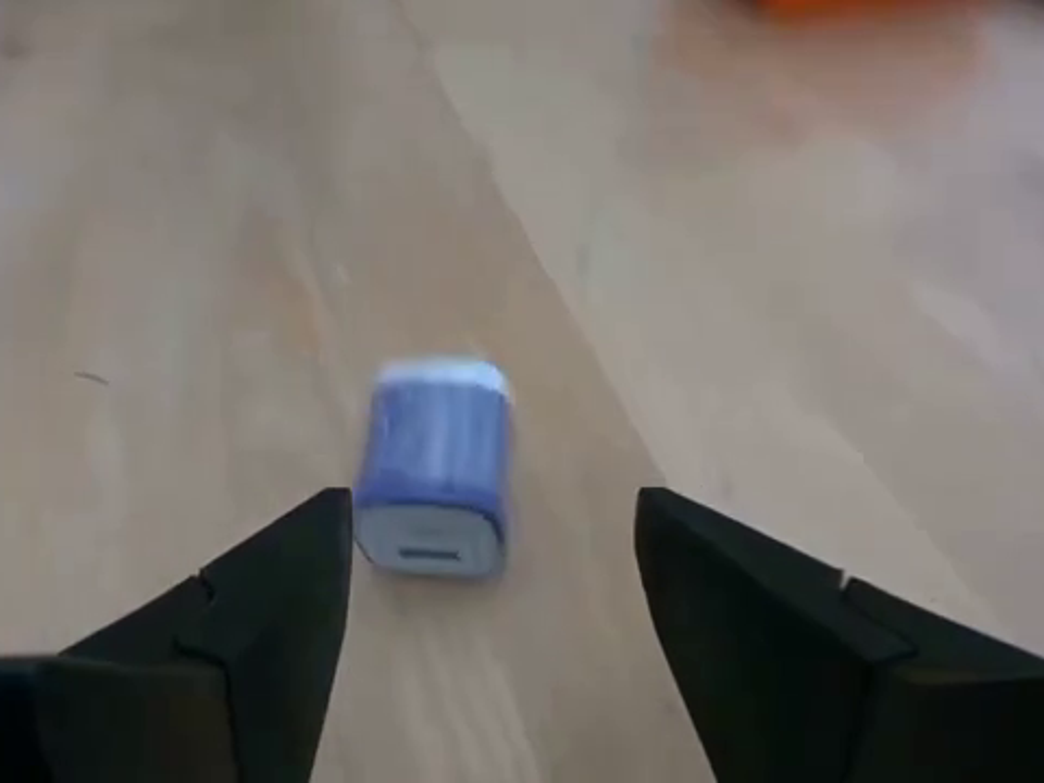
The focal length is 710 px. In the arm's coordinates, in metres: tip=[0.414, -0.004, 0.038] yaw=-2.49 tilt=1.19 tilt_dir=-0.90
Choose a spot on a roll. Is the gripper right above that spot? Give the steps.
Roll: pixel (433, 499)
Spot straight below the gripper: (491, 640)
Error right in the picture ~ -0.010 m
Error up in the picture ~ 0.011 m
Picture right, in the arm's axes = (cos(yaw), sin(yaw)) = (cos(-2.49), sin(-2.49)) = (-0.795, -0.606)
Picture up, in the arm's axes = (-sin(yaw), cos(yaw)) = (0.606, -0.795)
Move = error right * picture right + error up * picture up = -0.010 * (-0.795, -0.606) + 0.011 * (0.606, -0.795) = (0.015, -0.003) m
Target = tip + move = (0.414, -0.004) + (0.015, -0.003) = (0.429, -0.007) m
Distance to move = sqrt(0.015**2 + (-0.003)**2) = 0.015 m
Lined up (within 0.02 m)? 0.015 < 0.02, so yes
